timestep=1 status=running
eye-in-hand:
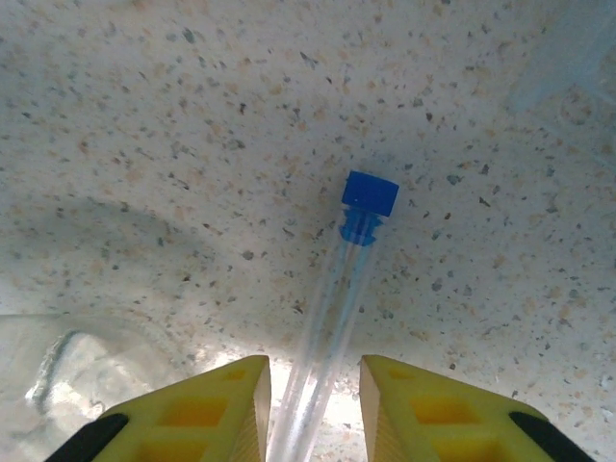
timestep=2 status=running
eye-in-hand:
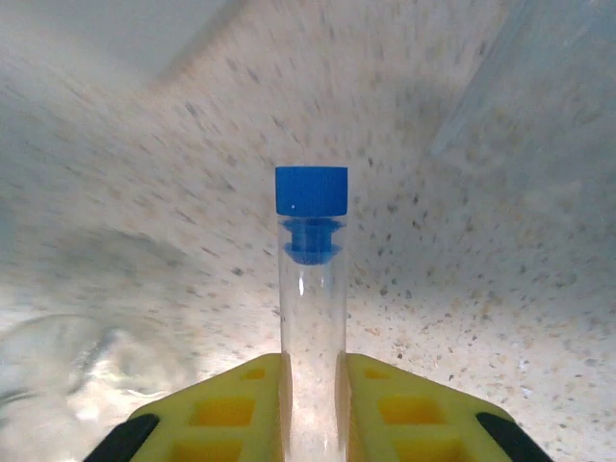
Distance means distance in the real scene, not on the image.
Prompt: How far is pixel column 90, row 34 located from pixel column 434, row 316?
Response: 19.8 cm.

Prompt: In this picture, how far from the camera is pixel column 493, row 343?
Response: 15.0 cm.

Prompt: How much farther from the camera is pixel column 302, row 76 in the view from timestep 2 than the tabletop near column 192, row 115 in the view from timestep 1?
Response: 3.6 cm.

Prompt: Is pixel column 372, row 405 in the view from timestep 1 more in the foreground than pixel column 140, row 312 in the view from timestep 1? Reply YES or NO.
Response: YES.

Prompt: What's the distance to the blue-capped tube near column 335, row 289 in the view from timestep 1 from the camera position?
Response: 12.4 cm.

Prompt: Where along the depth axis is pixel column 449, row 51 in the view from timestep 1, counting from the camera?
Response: 11.6 cm.

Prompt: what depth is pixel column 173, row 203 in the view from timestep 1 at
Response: 12.7 cm.

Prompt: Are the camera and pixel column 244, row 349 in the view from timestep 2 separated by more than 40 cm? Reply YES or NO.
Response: NO.

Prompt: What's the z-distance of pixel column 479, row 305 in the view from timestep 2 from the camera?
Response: 15.1 cm.

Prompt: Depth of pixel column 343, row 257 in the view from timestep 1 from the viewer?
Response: 12.3 cm.

